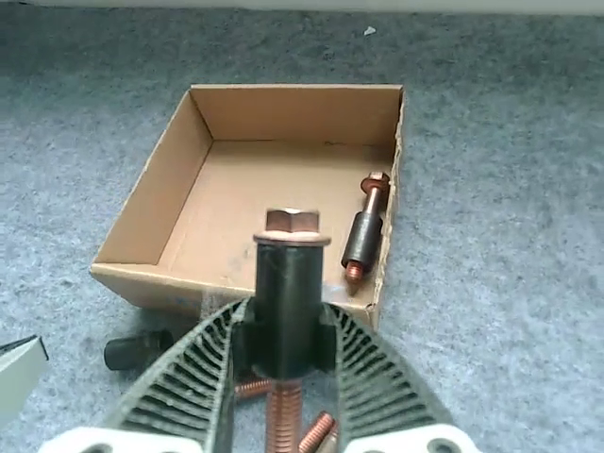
**what is the distance from camera to the spot at (48,313) minus the distance to the held sleeve near (286,279)
A rough figure will do. Answer in a sentence.**
It's 18 cm farther away.

**please estimate depth for the spot at (551,224)
A rough figure will do. Answer in a sentence.**
The camera is 25 cm from the spot at (551,224).

**What's the camera depth reading for the spot at (47,317)? A rough figure will do. Answer in a sentence.**
It's about 28 cm away.

**Depth to the spot at (351,59), please. A rough figure will do. Tell me briefly.**
37 cm.

